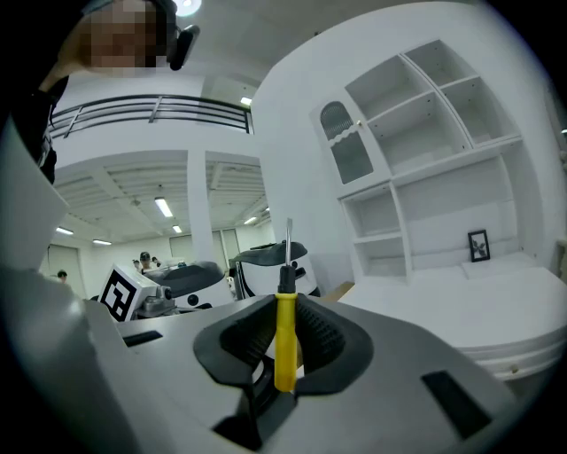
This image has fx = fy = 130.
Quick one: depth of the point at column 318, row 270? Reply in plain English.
Somewhere near 1.29 metres.
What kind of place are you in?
I'm in a large indoor room with white walls and ceiling lights.
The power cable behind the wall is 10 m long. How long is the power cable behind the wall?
The power cable behind the wall is 10 m long.
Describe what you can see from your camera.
My dark gripper jaws are in front of me, holding a yellow-handled tool with a thin metal shaft. To the right is a white desk with shelves above it and a small framed picture of a butterfly. In the background there are people, other equipment and a balcony with a dark railing.
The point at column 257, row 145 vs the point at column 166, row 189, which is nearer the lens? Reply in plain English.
The point at column 257, row 145 is closest.
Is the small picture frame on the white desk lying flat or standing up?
Standing up
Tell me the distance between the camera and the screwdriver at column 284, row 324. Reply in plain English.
Roughly 0.10 metres from the viewpoint.
